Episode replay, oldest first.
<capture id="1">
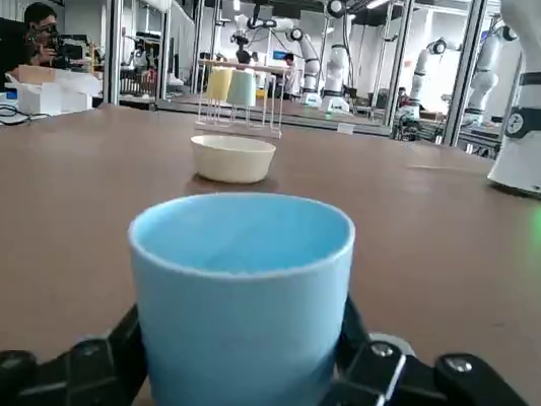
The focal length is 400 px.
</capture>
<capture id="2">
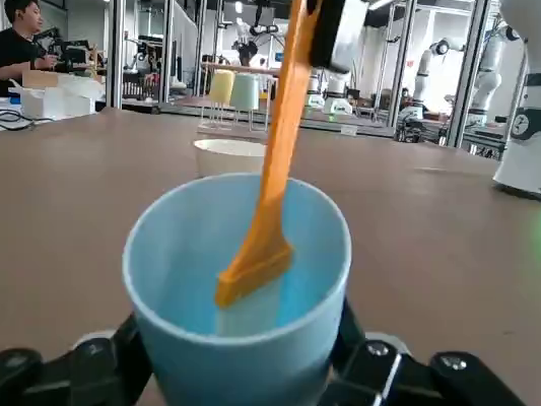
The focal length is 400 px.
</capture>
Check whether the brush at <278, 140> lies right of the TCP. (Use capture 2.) Yes
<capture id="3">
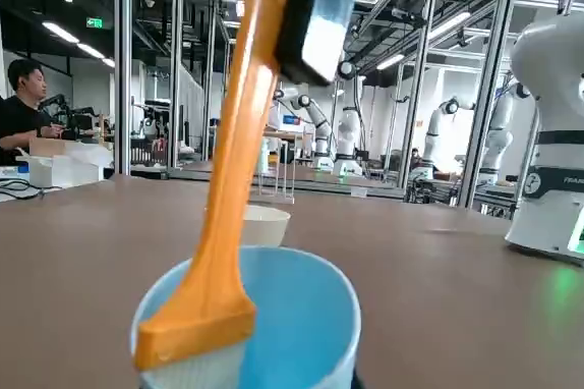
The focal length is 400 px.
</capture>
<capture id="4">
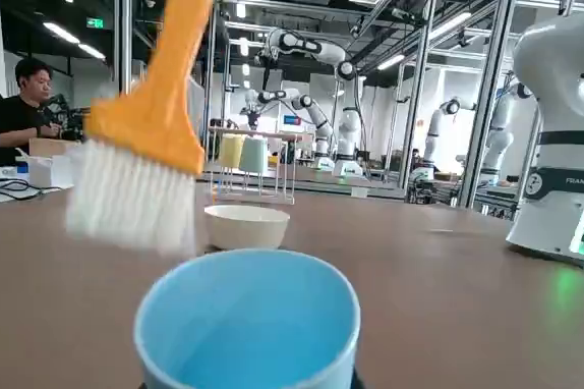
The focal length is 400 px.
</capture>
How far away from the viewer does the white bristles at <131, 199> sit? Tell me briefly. Somewhere near 18.2 cm.
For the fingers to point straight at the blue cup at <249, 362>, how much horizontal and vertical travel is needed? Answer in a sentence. Correction is 0.3 cm left and 0.9 cm up.
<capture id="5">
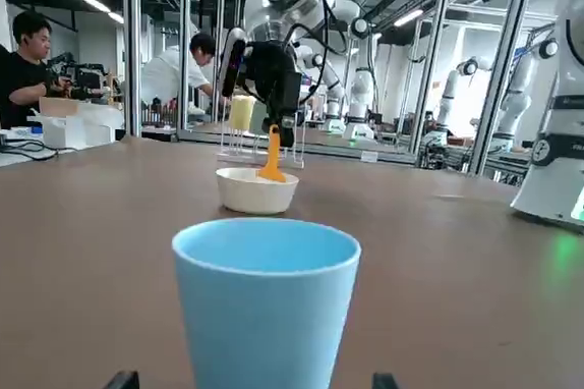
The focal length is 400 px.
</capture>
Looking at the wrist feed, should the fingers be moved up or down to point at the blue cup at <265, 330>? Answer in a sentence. That's a move up.
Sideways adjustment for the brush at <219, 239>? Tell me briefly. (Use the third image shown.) Maybe 0.6 cm left.
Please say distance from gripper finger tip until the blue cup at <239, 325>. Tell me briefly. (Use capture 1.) roughly 6.0 cm
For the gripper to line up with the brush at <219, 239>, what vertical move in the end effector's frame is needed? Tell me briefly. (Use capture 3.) 6.0 cm up.
